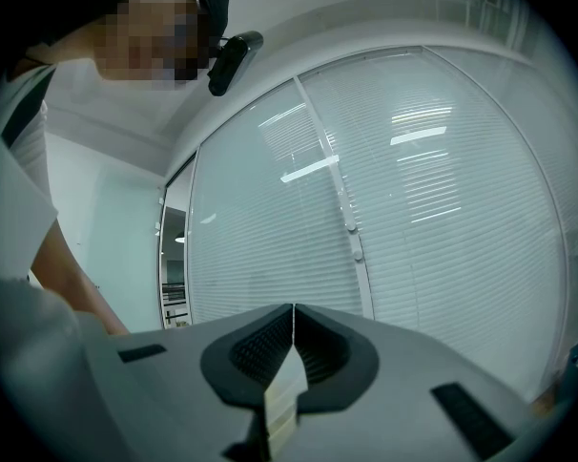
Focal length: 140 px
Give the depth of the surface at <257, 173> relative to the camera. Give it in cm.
70.6 cm
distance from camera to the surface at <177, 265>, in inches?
118.9 in
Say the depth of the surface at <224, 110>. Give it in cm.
102.0 cm
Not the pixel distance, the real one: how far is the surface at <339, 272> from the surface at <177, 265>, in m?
3.931 m
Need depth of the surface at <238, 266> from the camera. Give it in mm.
662 mm
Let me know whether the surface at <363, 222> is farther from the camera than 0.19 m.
yes
